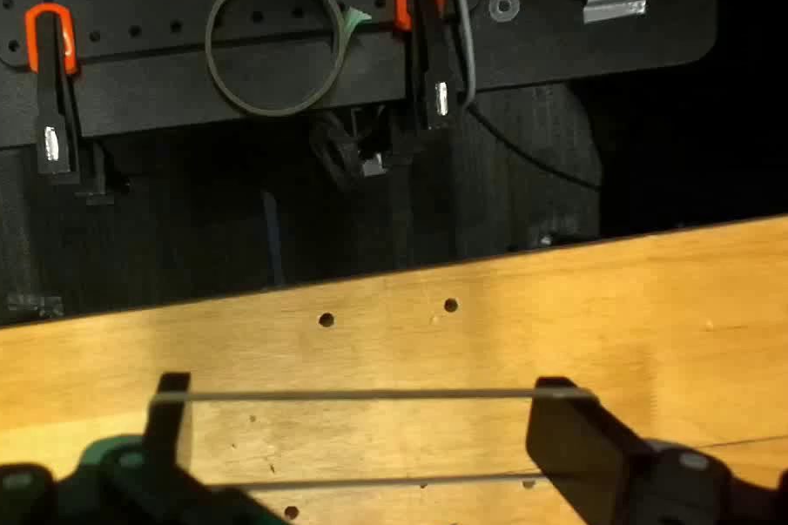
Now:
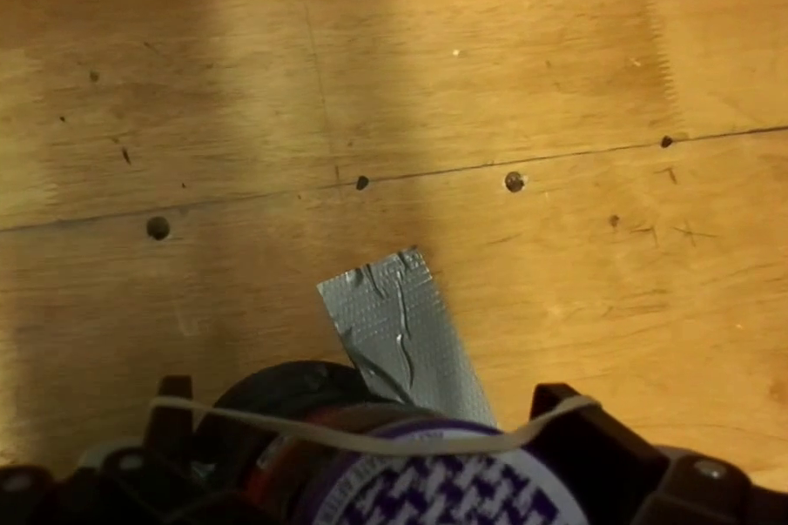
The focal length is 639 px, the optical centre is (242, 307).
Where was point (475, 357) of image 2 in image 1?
out of view
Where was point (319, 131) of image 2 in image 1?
[397, 451]
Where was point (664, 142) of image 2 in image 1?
hidden
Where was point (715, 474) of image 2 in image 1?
on the gripper
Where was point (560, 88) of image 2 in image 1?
hidden
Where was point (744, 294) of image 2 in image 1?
out of view
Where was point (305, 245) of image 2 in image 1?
[383, 523]
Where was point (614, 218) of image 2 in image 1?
hidden
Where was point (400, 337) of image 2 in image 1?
out of view
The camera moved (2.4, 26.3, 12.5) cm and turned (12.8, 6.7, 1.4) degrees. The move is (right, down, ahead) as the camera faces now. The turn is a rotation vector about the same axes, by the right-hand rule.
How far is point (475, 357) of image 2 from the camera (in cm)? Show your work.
In image 1: out of view, so can't triangulate
Estimated depth ≈ 27.5 cm
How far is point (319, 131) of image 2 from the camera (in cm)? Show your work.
In image 1: (397, 451)
Lens distortion: small
Corrected for the turn = (397, 451) rotated by (-12.8, -6.7, -1.4) degrees = (334, 603)
Parallax in y = 603 - 131 = 472 px
Pixels from centre = 603 - 307 = 296 px
Depth = (focal length · move down - pixels from centre · move ahead) / parallax = (639 · 26.3 - 296 · 12.5) / 472 = (16805.7 - 3700) / 472 = 13105.7 / 472 = 27.8 cm
